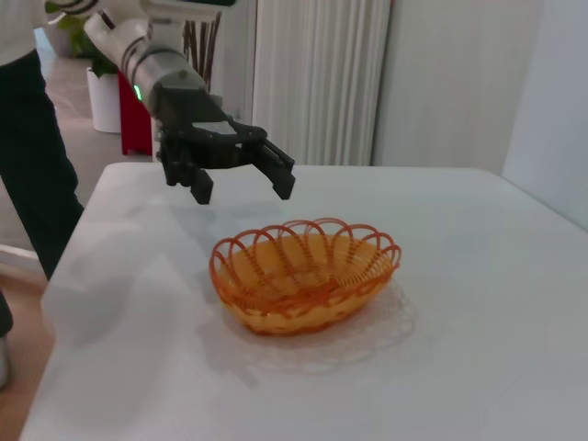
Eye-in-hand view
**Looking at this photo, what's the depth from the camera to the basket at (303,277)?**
About 0.5 m.

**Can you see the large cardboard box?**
No.

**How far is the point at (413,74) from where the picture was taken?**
It's 1.3 m away.

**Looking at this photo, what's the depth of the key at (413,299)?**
I can't answer that: there isn't a key in the photo.

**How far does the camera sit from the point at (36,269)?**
It's 1.7 m away.

